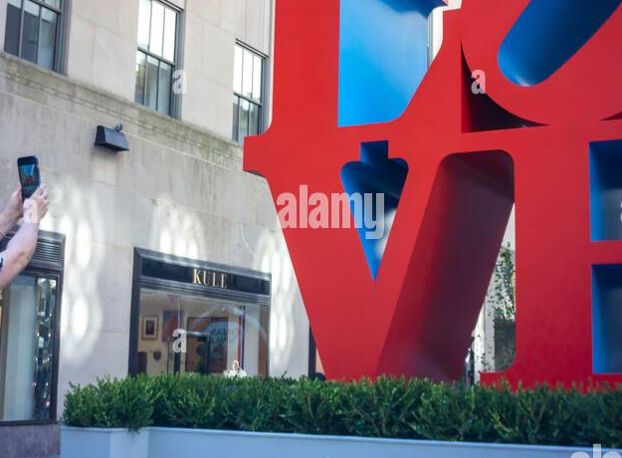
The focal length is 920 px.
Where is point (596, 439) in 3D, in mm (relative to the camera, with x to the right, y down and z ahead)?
(2128, 1568, 6788)

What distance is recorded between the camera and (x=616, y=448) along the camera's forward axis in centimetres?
666

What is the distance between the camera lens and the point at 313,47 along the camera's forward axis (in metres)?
10.3

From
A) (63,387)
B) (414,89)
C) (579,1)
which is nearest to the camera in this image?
(579,1)

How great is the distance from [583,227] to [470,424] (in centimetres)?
241

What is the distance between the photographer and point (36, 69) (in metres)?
14.7

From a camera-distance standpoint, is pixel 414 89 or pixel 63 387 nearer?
pixel 414 89

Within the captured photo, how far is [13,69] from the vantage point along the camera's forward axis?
1438 cm

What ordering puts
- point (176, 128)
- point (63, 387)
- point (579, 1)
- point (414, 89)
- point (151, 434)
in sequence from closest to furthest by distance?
point (151, 434) < point (579, 1) < point (414, 89) < point (63, 387) < point (176, 128)

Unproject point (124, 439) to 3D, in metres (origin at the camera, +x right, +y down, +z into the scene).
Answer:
(-1.59, 1.81, 7.90)

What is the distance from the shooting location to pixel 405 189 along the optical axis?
9.40 m

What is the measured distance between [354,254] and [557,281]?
2.10 metres

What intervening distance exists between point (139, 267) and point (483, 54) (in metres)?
8.98

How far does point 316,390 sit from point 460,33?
13.2 ft

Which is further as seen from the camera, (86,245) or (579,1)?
(86,245)

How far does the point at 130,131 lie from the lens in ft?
54.2

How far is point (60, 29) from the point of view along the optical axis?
15.6 meters

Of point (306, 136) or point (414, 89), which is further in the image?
point (414, 89)

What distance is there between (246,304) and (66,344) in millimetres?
5216

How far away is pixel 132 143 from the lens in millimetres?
16566

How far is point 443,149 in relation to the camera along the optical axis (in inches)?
365

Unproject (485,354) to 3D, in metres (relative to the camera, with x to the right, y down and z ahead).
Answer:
(5.64, 4.08, 29.66)

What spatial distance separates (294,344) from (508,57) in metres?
12.3
